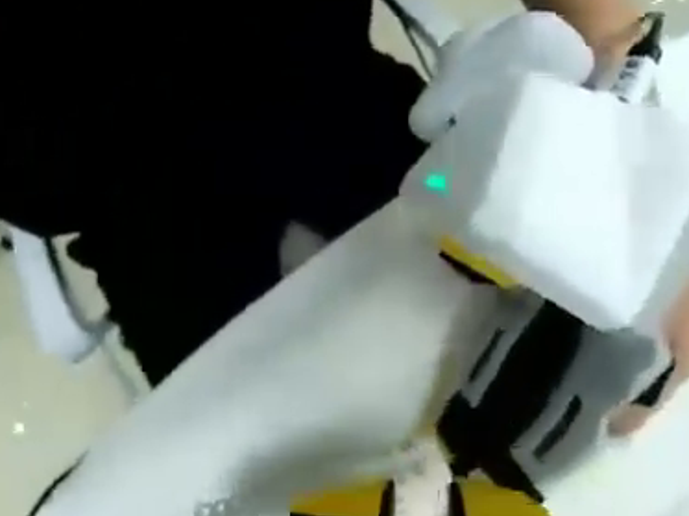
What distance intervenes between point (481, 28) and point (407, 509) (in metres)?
0.22

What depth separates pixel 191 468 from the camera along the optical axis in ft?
0.57

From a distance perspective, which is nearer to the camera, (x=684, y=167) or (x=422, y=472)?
(x=684, y=167)

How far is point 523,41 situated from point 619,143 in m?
0.04

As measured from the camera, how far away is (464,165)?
8.9cm

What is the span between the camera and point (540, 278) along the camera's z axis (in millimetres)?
81

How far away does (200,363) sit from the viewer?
7.11 inches

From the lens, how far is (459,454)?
14.6cm

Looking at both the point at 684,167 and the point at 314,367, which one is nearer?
the point at 684,167

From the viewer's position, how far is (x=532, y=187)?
0.252ft

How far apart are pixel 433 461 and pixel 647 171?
0.550 ft

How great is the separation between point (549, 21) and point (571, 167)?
0.160 ft

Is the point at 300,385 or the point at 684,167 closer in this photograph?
the point at 684,167

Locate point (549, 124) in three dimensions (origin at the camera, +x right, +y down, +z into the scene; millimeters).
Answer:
(46, -33, 79)

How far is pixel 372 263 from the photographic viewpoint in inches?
7.49

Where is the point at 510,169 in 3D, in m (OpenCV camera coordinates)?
(0.035, -0.020, 0.078)

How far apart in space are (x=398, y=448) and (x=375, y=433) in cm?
1.4

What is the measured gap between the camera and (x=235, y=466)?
17.4cm

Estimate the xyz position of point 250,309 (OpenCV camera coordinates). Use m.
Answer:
(-0.046, 0.024, 0.185)

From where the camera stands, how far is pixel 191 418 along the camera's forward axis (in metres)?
0.18

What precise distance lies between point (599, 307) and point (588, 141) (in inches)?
1.63
